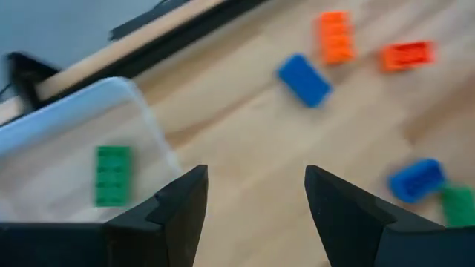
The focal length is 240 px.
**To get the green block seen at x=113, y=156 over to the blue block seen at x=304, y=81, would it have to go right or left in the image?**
right

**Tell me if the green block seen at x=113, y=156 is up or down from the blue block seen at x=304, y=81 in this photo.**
down

